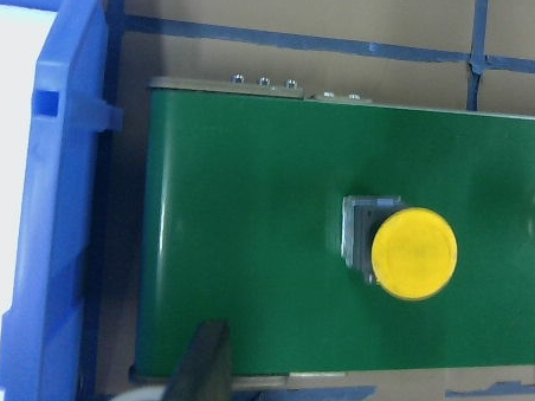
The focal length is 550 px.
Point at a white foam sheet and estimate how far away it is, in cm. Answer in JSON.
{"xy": [0, 39], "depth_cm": 30.6}
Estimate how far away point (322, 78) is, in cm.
36.8
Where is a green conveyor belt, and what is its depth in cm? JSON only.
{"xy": [251, 173], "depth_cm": 28.9}
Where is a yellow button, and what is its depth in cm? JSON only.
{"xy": [413, 252], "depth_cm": 25.0}
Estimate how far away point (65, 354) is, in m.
0.29
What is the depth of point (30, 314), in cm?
21.3
